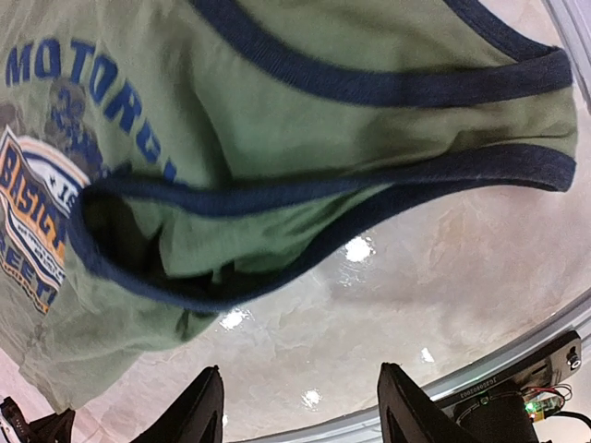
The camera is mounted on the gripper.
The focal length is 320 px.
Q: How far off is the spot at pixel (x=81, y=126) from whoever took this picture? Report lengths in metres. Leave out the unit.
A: 0.150
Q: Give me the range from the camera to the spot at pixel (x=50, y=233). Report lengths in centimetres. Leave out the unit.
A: 18.7
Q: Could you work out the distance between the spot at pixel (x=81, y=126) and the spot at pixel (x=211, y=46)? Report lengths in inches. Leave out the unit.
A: 3.7
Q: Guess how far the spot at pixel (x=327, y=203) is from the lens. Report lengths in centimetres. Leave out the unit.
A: 14.8
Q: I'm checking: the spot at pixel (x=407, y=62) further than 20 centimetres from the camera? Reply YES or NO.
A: NO
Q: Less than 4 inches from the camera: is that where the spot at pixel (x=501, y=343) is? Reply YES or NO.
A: NO
